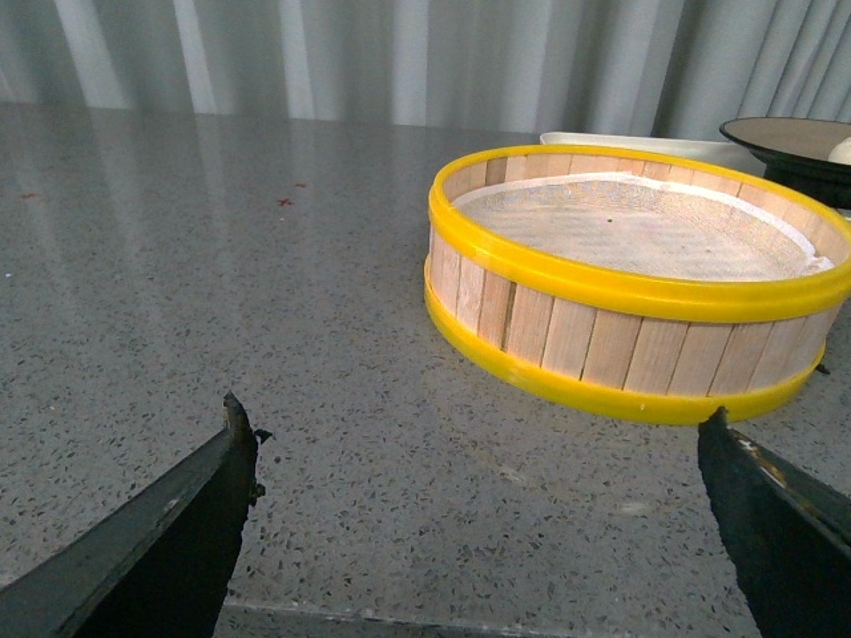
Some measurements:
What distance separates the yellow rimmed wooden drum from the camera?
It's about 0.203 meters away.
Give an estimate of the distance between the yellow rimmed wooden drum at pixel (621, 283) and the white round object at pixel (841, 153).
They're about 0.360 meters apart.
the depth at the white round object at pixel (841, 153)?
The camera is 0.422 meters from the white round object at pixel (841, 153).
